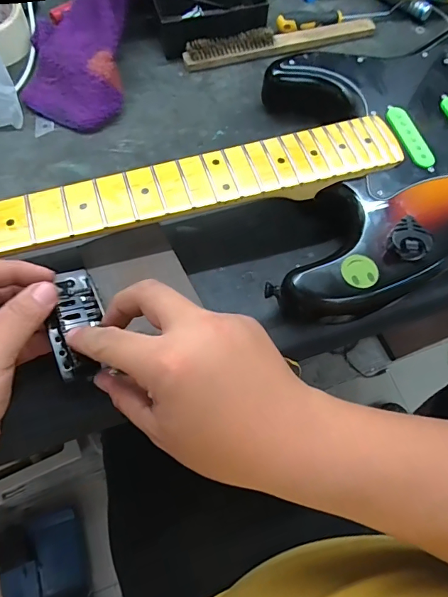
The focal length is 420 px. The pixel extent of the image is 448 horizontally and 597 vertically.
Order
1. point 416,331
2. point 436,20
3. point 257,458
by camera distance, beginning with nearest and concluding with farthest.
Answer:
point 257,458 → point 436,20 → point 416,331

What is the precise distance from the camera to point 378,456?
24.2 centimetres

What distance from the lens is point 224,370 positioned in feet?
0.74

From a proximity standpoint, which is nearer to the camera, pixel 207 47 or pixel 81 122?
pixel 81 122

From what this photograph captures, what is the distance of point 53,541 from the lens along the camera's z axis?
91.8 centimetres

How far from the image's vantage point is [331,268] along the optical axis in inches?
12.49

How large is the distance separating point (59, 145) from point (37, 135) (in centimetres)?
2.6

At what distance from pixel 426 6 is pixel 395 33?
0.158 feet

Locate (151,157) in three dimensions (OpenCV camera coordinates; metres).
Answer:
(-0.072, -0.139, 0.414)

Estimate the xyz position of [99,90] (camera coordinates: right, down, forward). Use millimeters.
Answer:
(-123, -207, 415)

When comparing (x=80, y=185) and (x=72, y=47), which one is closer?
(x=80, y=185)

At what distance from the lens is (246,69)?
47.9cm

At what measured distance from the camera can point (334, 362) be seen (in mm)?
1110

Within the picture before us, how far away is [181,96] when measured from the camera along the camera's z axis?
456 mm

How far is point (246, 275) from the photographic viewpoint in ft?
1.20

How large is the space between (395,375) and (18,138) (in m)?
1.03

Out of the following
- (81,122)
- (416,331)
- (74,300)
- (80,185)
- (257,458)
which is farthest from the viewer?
(416,331)

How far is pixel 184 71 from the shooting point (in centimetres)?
46.9

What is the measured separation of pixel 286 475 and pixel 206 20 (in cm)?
46.2

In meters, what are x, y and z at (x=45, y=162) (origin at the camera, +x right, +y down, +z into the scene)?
(-0.175, -0.133, 0.409)

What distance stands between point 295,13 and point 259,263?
13.70 inches

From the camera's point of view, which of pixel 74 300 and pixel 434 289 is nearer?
pixel 74 300

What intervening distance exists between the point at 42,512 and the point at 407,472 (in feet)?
3.08
